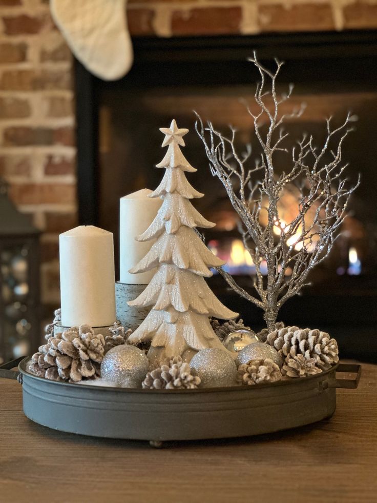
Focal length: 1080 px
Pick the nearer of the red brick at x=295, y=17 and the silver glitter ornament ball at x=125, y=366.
The silver glitter ornament ball
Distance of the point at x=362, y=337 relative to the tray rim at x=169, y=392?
5.4 feet
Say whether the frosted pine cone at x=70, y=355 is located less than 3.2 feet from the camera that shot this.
Nope
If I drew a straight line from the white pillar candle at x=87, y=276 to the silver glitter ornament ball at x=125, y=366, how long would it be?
0.6 feet
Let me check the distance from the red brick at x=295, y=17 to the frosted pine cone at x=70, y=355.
5.4 feet
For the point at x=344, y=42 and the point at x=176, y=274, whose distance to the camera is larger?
The point at x=344, y=42
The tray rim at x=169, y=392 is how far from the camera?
4.4 feet
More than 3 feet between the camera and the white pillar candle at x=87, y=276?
Yep
